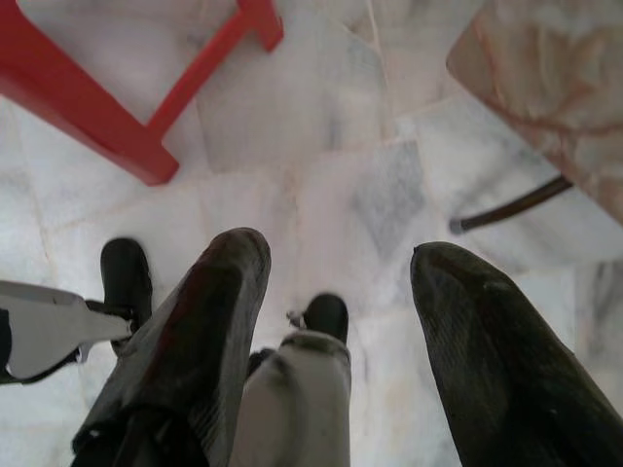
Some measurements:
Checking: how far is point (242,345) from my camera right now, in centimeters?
7 centimeters
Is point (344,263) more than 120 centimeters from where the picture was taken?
no
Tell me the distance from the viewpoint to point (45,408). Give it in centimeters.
63 centimeters
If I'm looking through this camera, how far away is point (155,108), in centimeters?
62 centimeters
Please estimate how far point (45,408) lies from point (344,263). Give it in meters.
0.54 meters
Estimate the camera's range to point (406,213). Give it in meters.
0.64 meters
